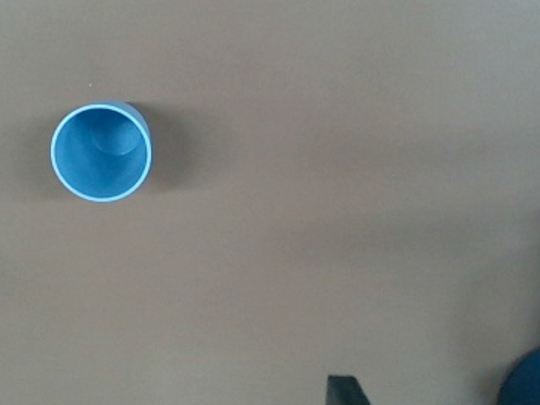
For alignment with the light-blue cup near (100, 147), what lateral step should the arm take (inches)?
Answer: Left 3.2 in
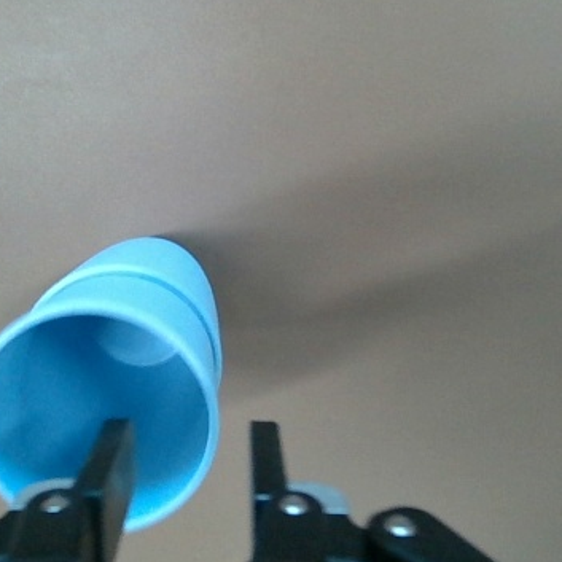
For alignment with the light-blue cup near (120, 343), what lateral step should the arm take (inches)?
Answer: Left 1.8 in
